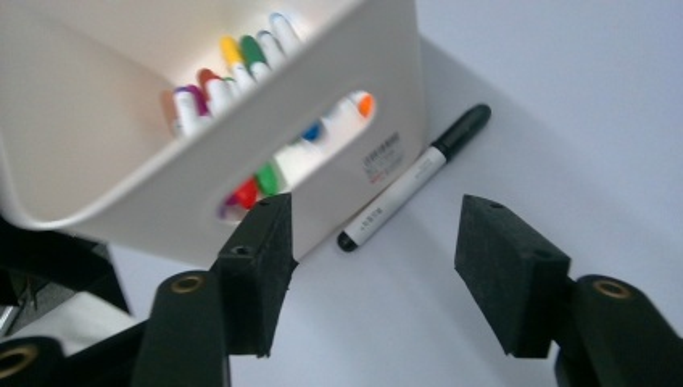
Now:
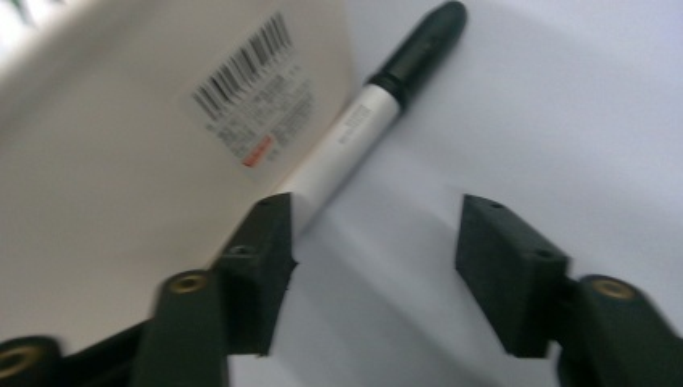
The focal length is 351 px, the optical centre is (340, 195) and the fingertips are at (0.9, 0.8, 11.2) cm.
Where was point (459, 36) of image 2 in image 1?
[484, 125]
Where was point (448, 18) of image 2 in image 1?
[479, 114]
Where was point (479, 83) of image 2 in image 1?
[491, 151]
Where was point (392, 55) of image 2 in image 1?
[445, 132]
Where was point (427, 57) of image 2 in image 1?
[464, 135]
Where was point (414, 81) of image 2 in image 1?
[455, 147]
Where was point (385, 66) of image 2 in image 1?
[441, 138]
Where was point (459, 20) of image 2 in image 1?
[486, 116]
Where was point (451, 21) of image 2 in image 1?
[480, 116]
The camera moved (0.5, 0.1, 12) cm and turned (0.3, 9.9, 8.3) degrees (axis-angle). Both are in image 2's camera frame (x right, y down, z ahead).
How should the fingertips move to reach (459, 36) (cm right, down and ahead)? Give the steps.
Same point in image 1: (484, 125)
Lens distortion: small
Corrected for the turn = (484, 125) rotated by (-0.3, -9.9, -8.3) degrees = (407, 116)
Disparity in y = 116 - 36 = 80 px
Pixels from centre = 116 - 195 = -79 px
Depth = (focal length * move down - pixels from centre * move ahead) / disparity = (351 * 0.1 - (-79) * 12) / 80 = (35.1 - (-948)) / 80 = 983.1 / 80 = 12.3 cm
Right of the camera = (x - centre x) * depth / focal length = (459 - 340) * 12.3 / 351 = 4.2 cm
Down from the camera = (y - centre y) * depth / focal length = (36 - 195) * 12.3 / 351 = -5.6 cm
From the fingertips = (right, down, depth) - fingertips = (4.2, -5.6, 12.3) - (0.9, 0.8, 11.2) = (3.3, -6.4, 1.1) cm
Would the fingertips close on that exact spot? no
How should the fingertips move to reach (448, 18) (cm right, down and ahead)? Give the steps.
Same point in image 1: (479, 114)
Lens distortion: small
Corrected for the turn = (479, 114) rotated by (-0.3, -9.9, -8.3) degrees = (401, 106)
Disparity in y = 106 - 18 = 88 px
Pixels from centre = 106 - 195 = -89 px
Depth = (focal length * move down - pixels from centre * move ahead) / disparity = (351 * 0.1 - (-89) * 12) / 88 = (35.1 - (-1068)) / 88 = 1103.1 / 88 = 12.5 cm
Right of the camera = (x - centre x) * depth / focal length = (448 - 340) * 12.5 / 351 = 3.8 cm
Down from the camera = (y - centre y) * depth / focal length = (18 - 195) * 12.5 / 351 = -6.3 cm
From the fingertips = (right, down, depth) - fingertips = (3.8, -6.3, 12.5) - (0.9, 0.8, 11.2) = (2.9, -7.1, 1.3) cm
Would the fingertips close on that exact spot? no
